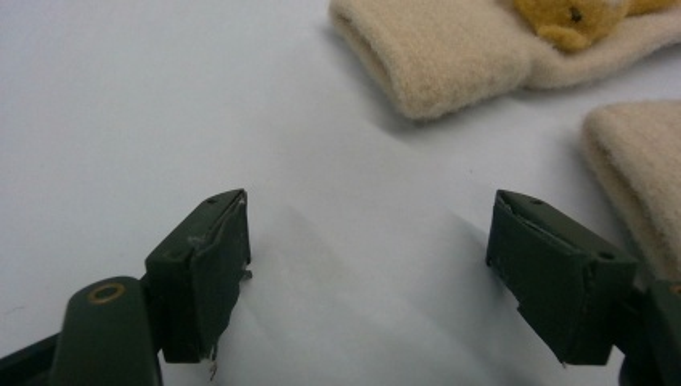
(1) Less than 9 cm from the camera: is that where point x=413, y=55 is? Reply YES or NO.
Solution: NO
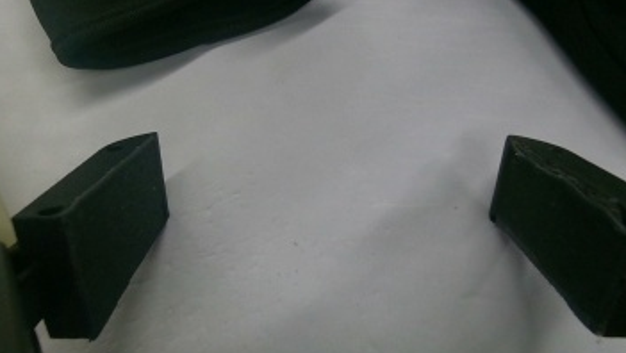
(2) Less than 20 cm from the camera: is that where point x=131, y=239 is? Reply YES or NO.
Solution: YES
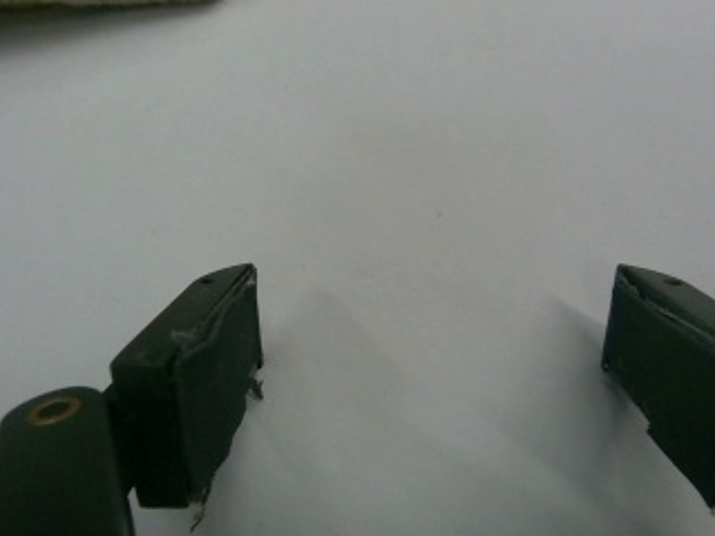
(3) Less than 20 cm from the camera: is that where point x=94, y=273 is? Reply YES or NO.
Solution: YES
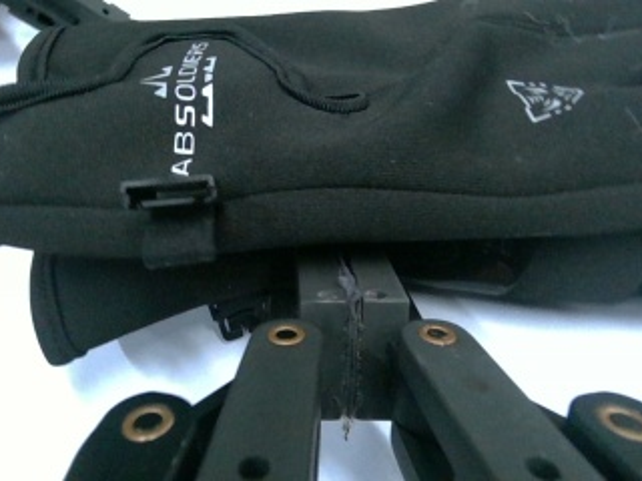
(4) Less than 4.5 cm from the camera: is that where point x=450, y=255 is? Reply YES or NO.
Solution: NO
